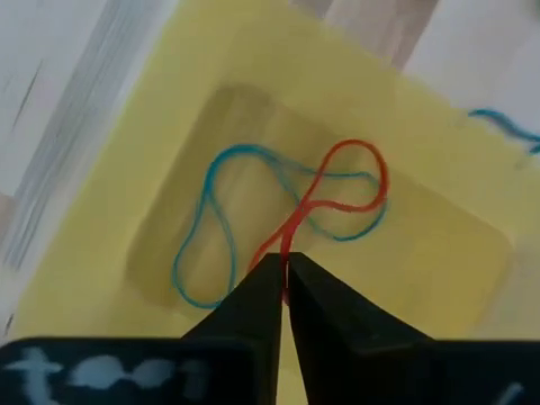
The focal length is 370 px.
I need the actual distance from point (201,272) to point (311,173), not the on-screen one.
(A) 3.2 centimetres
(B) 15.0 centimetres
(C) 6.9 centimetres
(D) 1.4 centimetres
(C)

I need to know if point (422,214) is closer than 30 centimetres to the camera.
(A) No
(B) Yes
(B)

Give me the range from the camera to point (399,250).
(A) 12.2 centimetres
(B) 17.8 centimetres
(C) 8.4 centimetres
(B)

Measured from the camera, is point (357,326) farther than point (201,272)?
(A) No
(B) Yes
(A)

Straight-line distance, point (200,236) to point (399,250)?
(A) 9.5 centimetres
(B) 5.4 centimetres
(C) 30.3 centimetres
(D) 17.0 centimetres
(A)

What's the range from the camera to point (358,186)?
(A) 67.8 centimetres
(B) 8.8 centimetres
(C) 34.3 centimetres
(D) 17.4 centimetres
(D)

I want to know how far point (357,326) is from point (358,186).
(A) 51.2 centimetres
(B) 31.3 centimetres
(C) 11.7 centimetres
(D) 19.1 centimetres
(C)

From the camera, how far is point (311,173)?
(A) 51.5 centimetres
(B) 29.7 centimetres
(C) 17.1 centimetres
(C)

